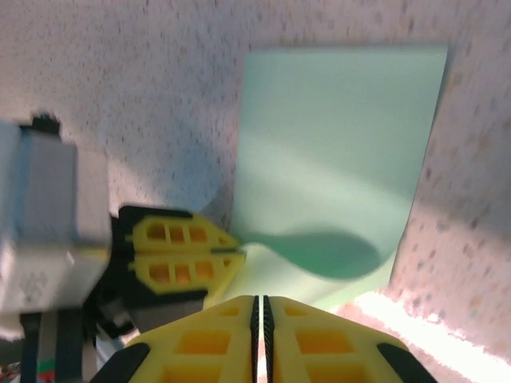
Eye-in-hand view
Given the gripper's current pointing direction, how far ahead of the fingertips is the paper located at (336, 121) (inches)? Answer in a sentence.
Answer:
Along the tool axis, the paper located at (336, 121) sits beyond the tool tip by 3.0in.
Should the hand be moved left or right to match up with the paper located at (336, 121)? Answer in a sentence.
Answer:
To bring the tool in line with the paper located at (336, 121), nudge it right.
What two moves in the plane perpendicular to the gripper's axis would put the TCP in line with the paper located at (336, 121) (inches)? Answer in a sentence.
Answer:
Aligning the claw with the paper located at (336, 121) in gripper coordinates takes 1.4in right and 1.5in up.
